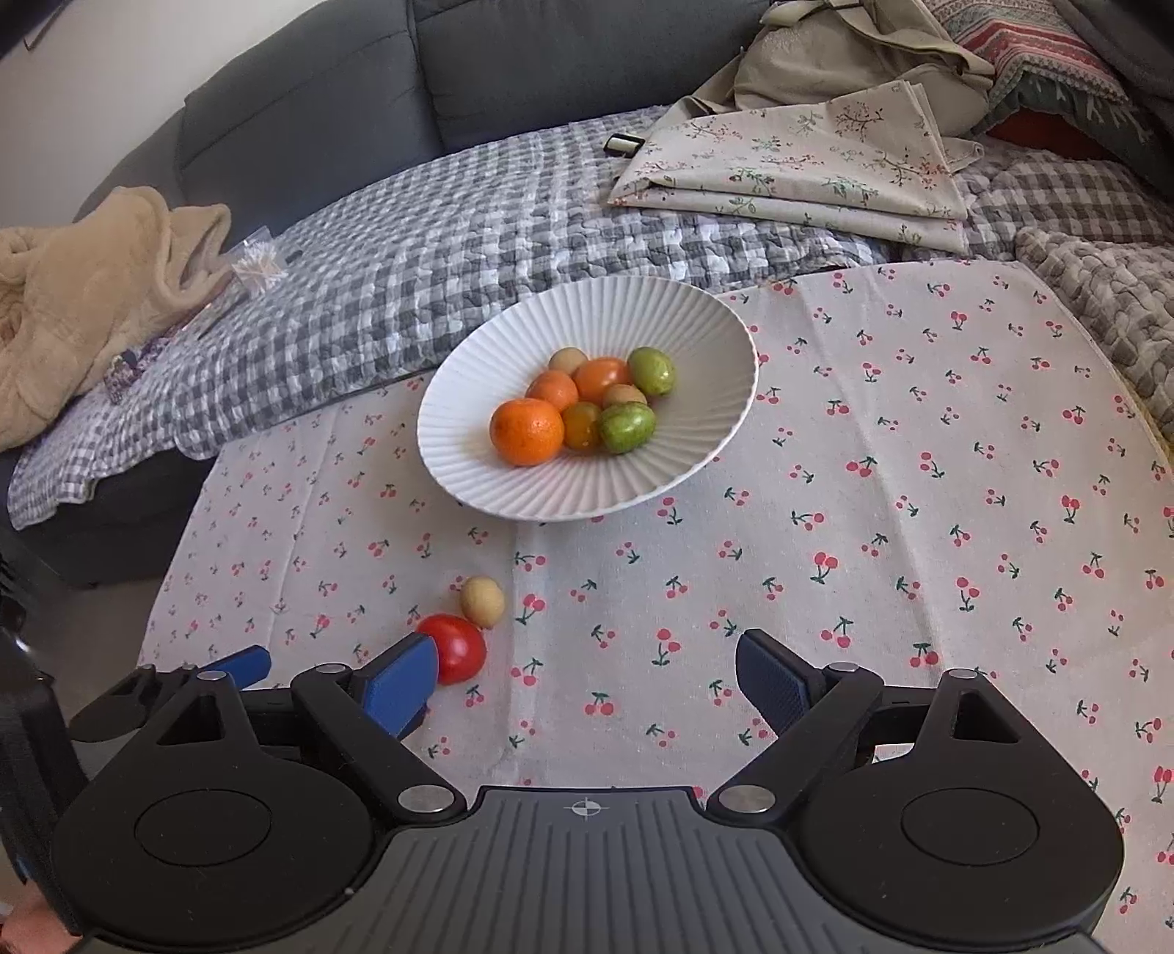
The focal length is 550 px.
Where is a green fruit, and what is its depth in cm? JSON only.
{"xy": [625, 425], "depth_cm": 30.1}
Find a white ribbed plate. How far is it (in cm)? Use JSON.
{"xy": [601, 316], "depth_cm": 38.2}
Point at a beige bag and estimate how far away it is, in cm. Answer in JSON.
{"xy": [813, 71], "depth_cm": 44.3}
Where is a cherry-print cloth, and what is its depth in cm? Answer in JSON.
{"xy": [939, 485], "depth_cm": 25.7}
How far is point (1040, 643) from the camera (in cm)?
18.9
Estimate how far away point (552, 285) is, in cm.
41.4
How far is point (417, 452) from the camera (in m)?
0.39
